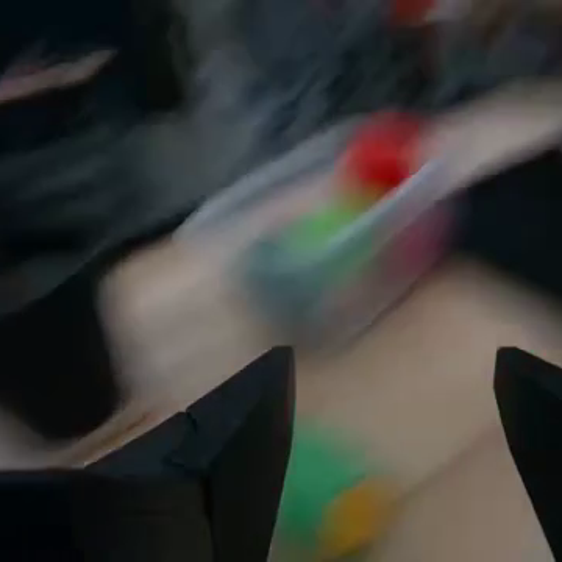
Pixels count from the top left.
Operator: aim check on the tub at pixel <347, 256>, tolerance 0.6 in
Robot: No
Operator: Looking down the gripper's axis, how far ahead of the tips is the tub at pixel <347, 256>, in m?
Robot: ~0.191 m
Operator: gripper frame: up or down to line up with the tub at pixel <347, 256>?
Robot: Down
